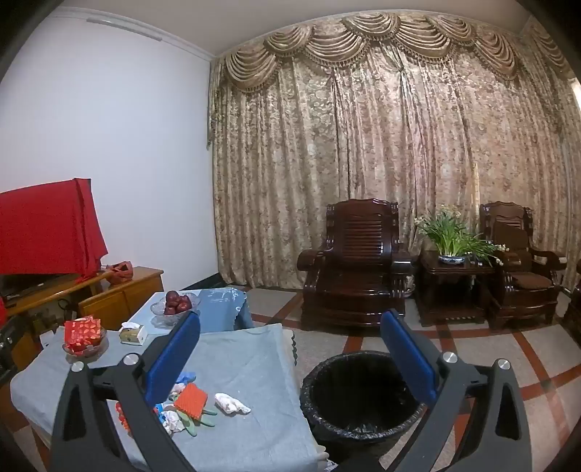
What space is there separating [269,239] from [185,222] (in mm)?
1030

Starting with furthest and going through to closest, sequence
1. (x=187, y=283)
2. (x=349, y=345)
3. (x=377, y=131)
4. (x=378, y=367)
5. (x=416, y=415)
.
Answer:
(x=187, y=283) → (x=377, y=131) → (x=349, y=345) → (x=378, y=367) → (x=416, y=415)

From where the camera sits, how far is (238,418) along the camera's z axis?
43.4 cm

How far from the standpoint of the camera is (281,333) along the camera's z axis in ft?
2.631

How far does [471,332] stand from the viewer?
1.226 m

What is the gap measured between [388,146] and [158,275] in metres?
2.456

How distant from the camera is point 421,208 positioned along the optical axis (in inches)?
71.98

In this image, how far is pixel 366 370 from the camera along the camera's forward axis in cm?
60.9

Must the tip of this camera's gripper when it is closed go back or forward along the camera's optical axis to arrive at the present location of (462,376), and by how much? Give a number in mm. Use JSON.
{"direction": "back", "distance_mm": 76}

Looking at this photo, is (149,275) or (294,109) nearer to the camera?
(149,275)

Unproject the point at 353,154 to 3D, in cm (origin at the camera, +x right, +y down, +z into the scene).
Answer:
(62.6, -93.5, 204.7)

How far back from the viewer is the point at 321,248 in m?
2.183

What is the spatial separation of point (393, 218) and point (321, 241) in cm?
82.0

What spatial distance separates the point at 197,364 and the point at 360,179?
6.739 ft

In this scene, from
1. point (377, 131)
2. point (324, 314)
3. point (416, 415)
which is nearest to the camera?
point (416, 415)

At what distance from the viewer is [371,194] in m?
2.072

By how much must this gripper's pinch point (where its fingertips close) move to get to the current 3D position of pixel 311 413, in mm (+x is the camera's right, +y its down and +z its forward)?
(49, 356, 294)

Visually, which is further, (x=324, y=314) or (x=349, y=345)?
(x=324, y=314)

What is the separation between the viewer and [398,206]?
2.000 m

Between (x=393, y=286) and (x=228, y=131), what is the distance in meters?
2.633

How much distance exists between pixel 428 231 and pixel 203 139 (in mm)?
2859

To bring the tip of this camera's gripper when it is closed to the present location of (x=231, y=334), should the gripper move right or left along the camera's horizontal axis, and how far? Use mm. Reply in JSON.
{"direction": "left", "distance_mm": 235}

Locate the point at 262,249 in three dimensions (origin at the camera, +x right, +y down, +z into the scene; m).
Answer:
(-0.345, 0.029, 2.700)

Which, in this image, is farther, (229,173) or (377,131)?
(229,173)

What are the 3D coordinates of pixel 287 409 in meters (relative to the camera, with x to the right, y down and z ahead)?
(-0.009, 0.412, 0.459)

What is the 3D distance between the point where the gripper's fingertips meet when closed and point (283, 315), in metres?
1.973

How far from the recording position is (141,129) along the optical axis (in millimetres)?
1688
